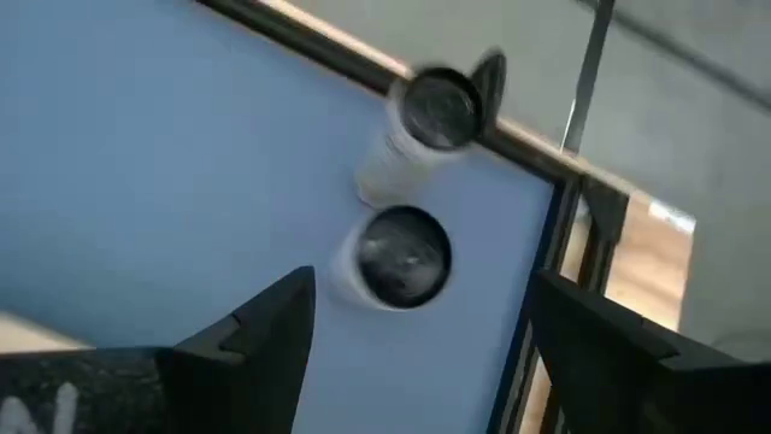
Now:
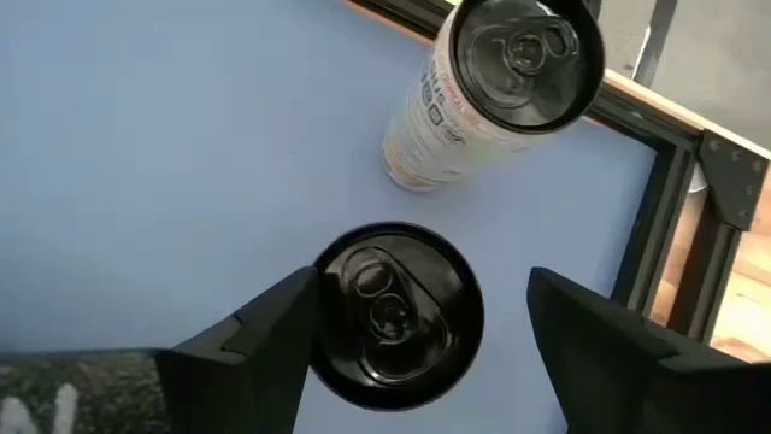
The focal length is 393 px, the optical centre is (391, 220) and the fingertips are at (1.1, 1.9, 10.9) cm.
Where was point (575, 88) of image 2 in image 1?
[470, 127]
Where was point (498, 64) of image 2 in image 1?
[425, 113]
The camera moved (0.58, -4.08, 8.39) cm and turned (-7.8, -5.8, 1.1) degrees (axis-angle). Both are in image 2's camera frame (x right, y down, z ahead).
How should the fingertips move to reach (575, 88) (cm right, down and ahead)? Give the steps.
Match in image 1: (470, 127)
Lens distortion: small
With the camera's turn undone = (470, 127) rotated by (7.8, 5.8, -1.1) degrees = (514, 63)
Shift in x = 514 - 575 = -61 px
Pixels from centre = 514 - 391 = 123 px
Depth = (focal length * move right - pixels from centre * move ahead) / shift = (393 * 0.58 - 123 * 8.39) / (-61) = (227.94 - 1031.97) / (-61) = -804.03 / (-61) = 13.2 cm
Right of the camera = (x - centre x) * depth / focal length = (575 - 391) * 13.2 / 393 = 6.2 cm
Down from the camera = (y - centre y) * depth / focal length = (88 - 220) * 13.2 / 393 = -4.4 cm
Offset = (right, down, depth) - fingertips = (6.2, -4.4, 13.2) - (1.1, 1.9, 10.9) = (5.1, -6.3, 2.3) cm
Would closing now pinch that exact spot? no
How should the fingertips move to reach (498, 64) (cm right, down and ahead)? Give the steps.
Match in image 1: (425, 113)
Lens distortion: small
With the camera's turn undone = (425, 113) rotated by (7.8, 5.8, -1.1) degrees = (466, 50)
Shift in x = 466 - 498 = -32 px
Pixels from centre = 466 - 391 = 75 px
Depth = (focal length * move right - pixels from centre * move ahead) / shift = (393 * 0.58 - 75 * 8.39) / (-32) = (227.94 - 629.25) / (-32) = -401.31 / (-32) = 12.5 cm
Right of the camera = (x - centre x) * depth / focal length = (498 - 391) * 12.5 / 393 = 3.4 cm
Down from the camera = (y - centre y) * depth / focal length = (64 - 220) * 12.5 / 393 = -5.0 cm
Offset = (right, down, depth) - fingertips = (3.4, -5.0, 12.5) - (1.1, 1.9, 10.9) = (2.3, -6.9, 1.6) cm
Would closing now pinch that exact spot? no
